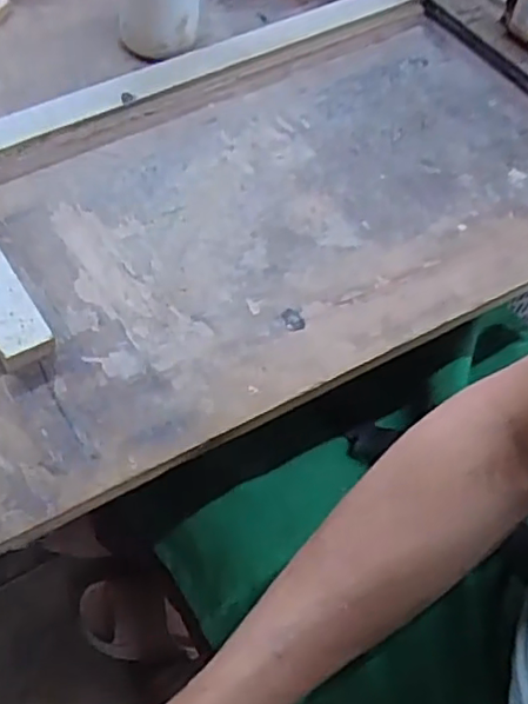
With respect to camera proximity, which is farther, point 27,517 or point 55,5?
point 55,5

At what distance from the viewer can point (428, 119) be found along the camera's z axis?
597 millimetres

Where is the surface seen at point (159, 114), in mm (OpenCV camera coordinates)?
(-80, -175, 538)

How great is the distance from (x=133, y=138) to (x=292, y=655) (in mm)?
366

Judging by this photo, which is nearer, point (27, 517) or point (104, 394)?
point (27, 517)

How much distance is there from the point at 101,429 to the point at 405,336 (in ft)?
0.657

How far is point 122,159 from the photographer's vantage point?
511 mm

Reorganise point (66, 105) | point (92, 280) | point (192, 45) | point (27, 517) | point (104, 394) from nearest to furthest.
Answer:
point (27, 517)
point (104, 394)
point (92, 280)
point (66, 105)
point (192, 45)

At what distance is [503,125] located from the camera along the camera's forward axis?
1.979 feet

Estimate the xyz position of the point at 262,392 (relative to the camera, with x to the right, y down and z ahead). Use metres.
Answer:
(-0.002, 0.024, 0.422)

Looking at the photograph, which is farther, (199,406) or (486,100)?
(486,100)

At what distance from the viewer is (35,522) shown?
35.3 cm

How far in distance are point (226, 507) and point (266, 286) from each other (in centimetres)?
15.3

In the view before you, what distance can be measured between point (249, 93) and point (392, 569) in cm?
38.8

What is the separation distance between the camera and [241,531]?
1.570 ft

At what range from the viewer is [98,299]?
43.8 centimetres

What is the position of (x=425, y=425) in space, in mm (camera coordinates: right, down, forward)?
(78, 37, 369)

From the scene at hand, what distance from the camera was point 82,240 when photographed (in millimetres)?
463

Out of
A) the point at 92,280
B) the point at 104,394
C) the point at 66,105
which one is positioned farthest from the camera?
the point at 66,105

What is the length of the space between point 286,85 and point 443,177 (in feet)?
0.474

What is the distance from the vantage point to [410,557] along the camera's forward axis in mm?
343

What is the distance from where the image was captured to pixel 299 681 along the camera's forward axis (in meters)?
0.342
